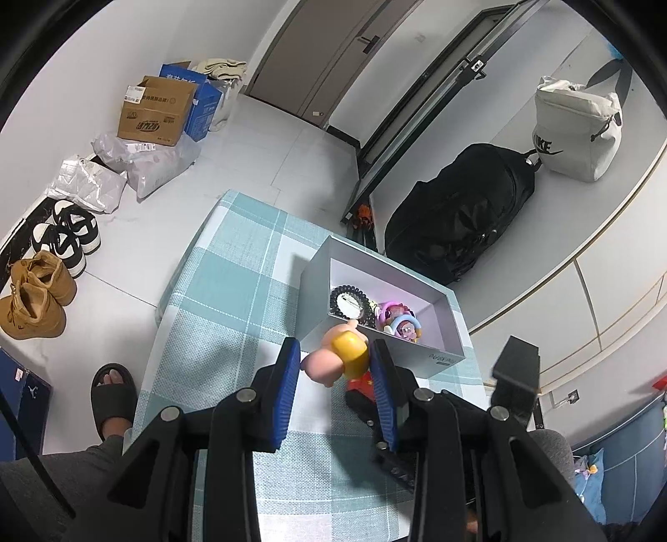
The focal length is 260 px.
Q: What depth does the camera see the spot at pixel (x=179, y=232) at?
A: approx. 28.0 inches
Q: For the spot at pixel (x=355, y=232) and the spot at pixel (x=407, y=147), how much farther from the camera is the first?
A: approx. 11.7 inches
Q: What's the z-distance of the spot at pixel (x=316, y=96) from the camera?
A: approx. 73.6 inches
